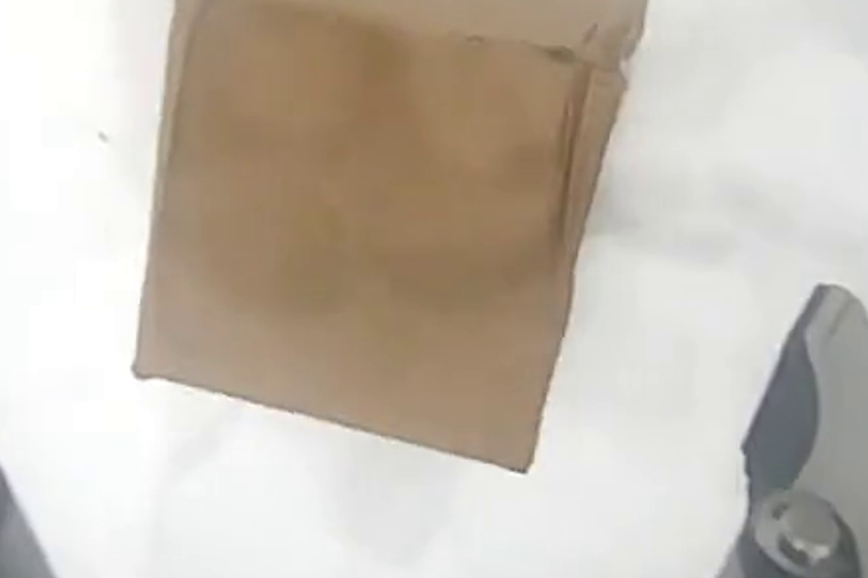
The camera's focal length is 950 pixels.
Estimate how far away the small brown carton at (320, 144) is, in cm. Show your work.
Actual size ≈ 6.7 cm
Endpoints: (162, 105), (589, 212)
Apparent size = sqrt((589 - 162)^2 + (212 - 105)^2) = 440 px
Distance from the camera = focal length * actual size / apparent size = 950 * 6.7 / 440 = 14.5 cm
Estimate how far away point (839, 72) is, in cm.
21.5
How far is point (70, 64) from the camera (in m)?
0.24
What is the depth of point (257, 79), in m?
0.14
